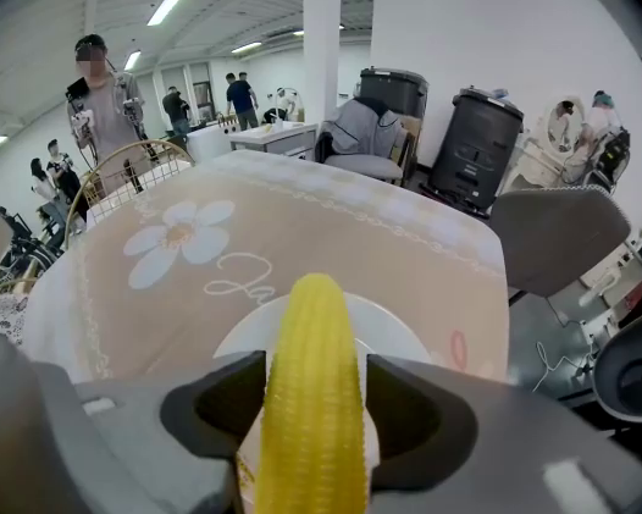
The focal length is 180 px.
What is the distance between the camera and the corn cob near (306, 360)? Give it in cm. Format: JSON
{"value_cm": 9.0}
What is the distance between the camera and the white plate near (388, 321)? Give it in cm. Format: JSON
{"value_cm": 12.8}
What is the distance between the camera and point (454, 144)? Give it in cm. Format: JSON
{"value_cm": 122.9}
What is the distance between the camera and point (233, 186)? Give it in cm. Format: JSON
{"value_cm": 30.1}
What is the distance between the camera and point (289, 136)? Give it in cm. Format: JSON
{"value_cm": 140.4}
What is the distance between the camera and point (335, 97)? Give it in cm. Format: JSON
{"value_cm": 149.9}
